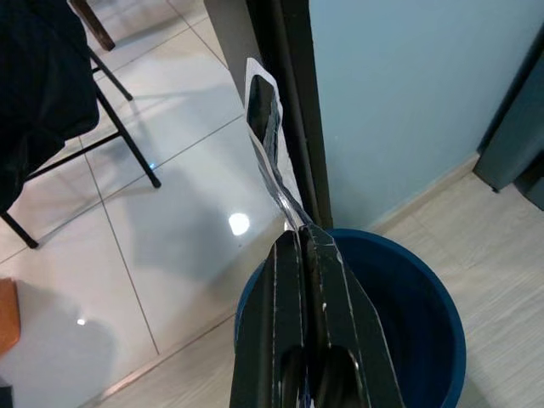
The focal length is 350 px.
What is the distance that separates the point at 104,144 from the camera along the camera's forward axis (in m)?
1.149

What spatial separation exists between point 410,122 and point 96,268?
0.857m

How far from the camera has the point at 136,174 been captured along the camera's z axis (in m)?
1.061

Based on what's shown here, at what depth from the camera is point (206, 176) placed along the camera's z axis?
1009mm

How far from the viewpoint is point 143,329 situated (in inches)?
32.96

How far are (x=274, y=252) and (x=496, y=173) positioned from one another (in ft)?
2.845

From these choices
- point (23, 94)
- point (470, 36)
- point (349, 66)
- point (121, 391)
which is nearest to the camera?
point (349, 66)

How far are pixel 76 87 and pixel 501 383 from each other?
975mm

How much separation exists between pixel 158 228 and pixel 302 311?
94.8 centimetres

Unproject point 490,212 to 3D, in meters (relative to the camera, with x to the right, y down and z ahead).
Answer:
(0.509, 0.021, 0.809)

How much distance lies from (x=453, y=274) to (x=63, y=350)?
3.101ft

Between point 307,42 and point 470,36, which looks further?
point 470,36

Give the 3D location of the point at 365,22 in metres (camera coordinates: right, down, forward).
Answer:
(0.085, -0.171, 0.323)

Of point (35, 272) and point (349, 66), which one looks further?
point (35, 272)

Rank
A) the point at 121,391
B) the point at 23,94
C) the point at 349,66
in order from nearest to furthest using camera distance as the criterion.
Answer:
the point at 349,66
the point at 23,94
the point at 121,391

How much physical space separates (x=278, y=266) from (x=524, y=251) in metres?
0.879

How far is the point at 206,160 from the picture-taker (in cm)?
103.6

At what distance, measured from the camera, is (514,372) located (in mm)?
656

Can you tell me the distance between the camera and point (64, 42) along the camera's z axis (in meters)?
0.630

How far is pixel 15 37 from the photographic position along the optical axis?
51.3 cm

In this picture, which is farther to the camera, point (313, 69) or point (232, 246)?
point (232, 246)

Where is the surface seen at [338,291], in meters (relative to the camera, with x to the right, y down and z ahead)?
(0.013, 0.018, 0.071)

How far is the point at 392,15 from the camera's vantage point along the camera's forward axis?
1.106ft
